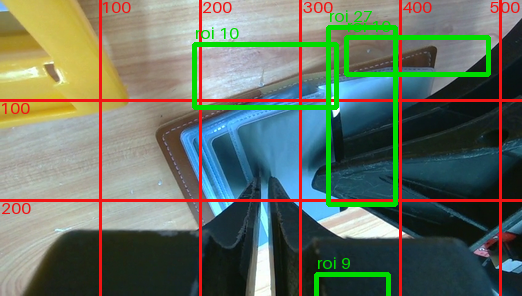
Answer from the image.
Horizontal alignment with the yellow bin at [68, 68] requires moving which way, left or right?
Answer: Left, I think.
